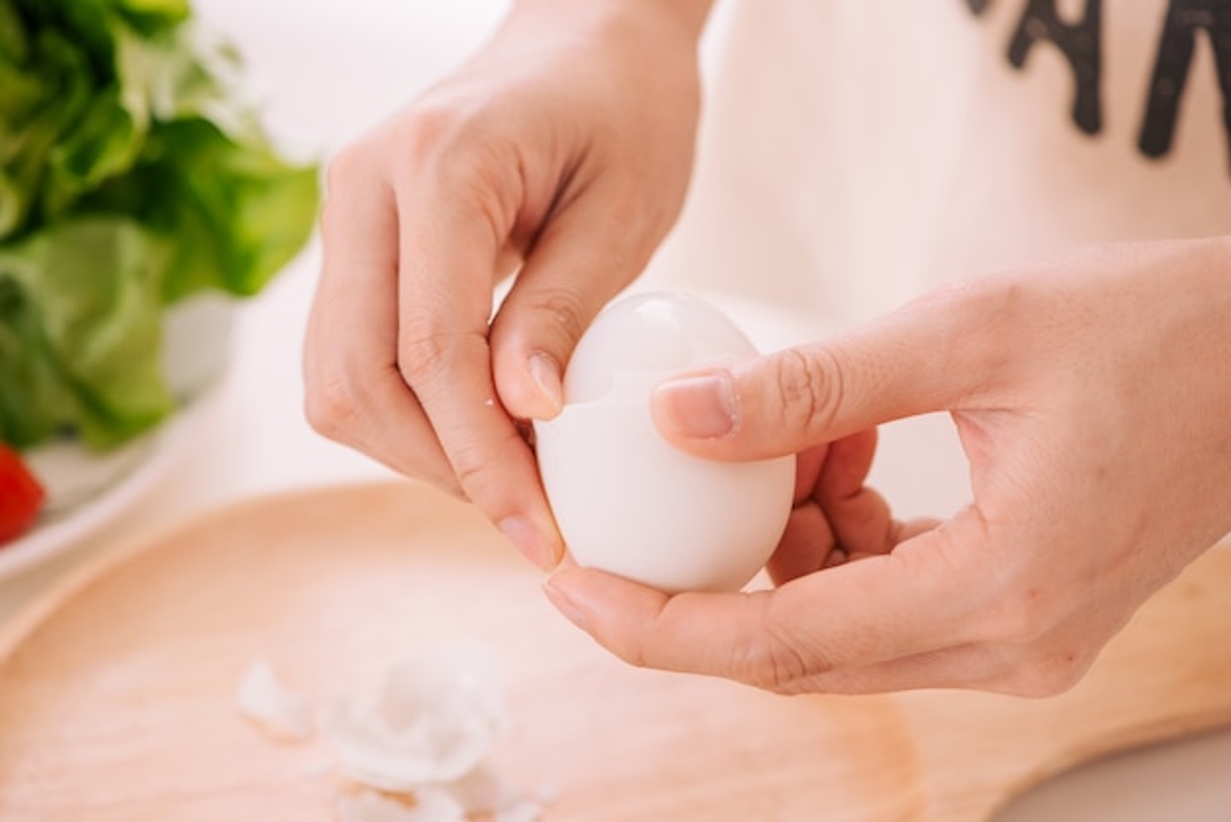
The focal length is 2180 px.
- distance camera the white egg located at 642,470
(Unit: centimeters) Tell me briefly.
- Relative to the camera, the white egg located at 642,470 sits at a depth of 38.6cm.
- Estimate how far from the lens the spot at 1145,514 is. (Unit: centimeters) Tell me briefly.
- From where the picture was taken, the spot at 1145,514 is about 36.4cm away.
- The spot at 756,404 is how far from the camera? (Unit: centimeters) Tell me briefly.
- Looking through the camera, the spot at 756,404 is about 36.2cm away.
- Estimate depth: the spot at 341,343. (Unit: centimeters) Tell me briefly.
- The spot at 341,343 lies at roughly 41.0cm from the camera.
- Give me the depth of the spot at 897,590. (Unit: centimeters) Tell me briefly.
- In this image, the depth of the spot at 897,590 is roughly 35.9cm.
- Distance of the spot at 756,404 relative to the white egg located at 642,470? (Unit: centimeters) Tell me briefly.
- The white egg located at 642,470 and the spot at 756,404 sit about 3.3cm from each other.
